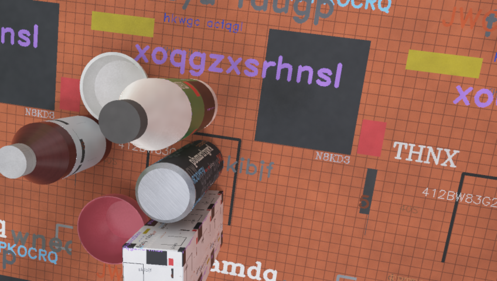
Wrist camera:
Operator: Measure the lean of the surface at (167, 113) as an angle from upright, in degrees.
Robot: 24
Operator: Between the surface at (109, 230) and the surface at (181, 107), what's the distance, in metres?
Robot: 0.245
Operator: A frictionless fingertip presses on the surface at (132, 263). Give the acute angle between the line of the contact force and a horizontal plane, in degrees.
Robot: 90
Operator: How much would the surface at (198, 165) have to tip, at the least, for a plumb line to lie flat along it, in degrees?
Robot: 0
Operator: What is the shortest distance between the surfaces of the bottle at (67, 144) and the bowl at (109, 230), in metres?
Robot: 0.034
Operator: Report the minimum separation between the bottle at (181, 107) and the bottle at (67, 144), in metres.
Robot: 0.077
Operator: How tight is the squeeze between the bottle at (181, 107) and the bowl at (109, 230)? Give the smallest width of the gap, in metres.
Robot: 0.094
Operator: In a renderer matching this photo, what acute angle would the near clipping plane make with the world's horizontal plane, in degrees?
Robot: 11
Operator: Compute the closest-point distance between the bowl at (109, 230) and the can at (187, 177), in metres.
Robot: 0.054
